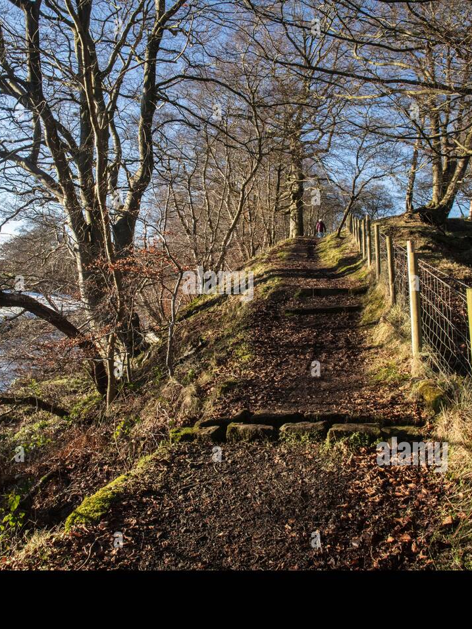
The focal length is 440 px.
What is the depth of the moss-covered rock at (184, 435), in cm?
459.0
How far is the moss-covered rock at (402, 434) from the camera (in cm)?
394.5
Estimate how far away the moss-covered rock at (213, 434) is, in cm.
448.8
